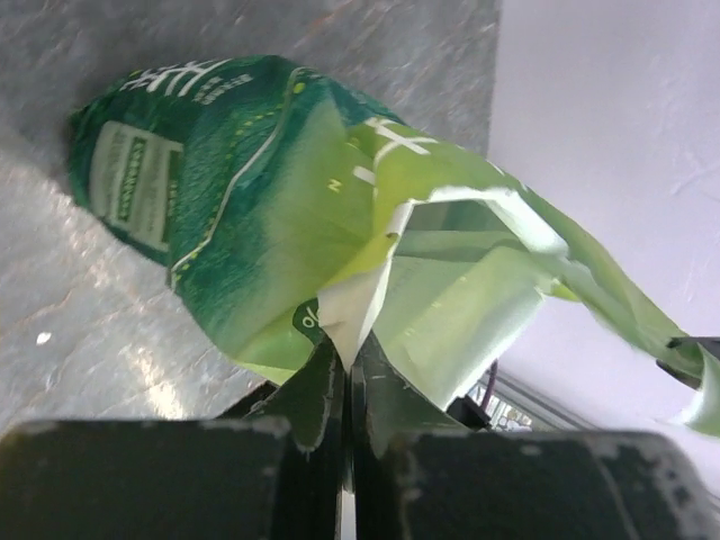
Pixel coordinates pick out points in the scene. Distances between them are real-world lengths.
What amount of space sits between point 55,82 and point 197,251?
0.446 ft

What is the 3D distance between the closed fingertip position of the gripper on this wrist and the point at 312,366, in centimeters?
4.3

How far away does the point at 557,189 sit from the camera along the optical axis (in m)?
0.562

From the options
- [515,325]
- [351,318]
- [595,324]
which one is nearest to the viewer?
[351,318]

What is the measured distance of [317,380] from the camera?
3.87 inches

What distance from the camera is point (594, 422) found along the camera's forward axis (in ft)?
2.386

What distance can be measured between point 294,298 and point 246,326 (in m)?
0.020

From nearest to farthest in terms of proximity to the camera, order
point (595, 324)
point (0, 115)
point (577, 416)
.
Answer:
point (0, 115) → point (595, 324) → point (577, 416)

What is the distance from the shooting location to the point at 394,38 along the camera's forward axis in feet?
1.259

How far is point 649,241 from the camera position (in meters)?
0.530

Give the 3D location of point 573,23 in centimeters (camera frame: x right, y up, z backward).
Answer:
(20.1, 23.4, -45.8)

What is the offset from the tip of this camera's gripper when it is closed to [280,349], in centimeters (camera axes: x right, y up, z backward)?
(-2.3, -0.7, -1.0)

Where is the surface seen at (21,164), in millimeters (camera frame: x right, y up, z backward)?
(-167, 52, -236)

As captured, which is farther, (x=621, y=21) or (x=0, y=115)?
(x=621, y=21)

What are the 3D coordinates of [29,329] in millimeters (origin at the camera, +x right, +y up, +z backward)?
(-186, -33, -269)

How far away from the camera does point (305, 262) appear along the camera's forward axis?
0.522ft

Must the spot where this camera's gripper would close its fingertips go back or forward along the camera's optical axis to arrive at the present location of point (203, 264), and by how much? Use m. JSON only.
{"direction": "forward", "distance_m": 0.024}

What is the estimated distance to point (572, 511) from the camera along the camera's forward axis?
3.1 centimetres

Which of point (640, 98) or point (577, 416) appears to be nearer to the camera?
point (640, 98)

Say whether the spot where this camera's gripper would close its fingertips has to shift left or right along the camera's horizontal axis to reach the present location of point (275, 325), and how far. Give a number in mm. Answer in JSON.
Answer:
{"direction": "left", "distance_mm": 25}

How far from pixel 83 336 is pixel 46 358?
23 millimetres

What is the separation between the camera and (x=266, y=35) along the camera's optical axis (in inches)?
11.94

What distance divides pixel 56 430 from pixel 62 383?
31.3 cm

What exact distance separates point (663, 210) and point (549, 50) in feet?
0.667

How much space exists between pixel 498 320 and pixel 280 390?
0.292ft

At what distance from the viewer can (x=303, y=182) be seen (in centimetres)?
16.4

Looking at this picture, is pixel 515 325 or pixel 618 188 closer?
pixel 515 325
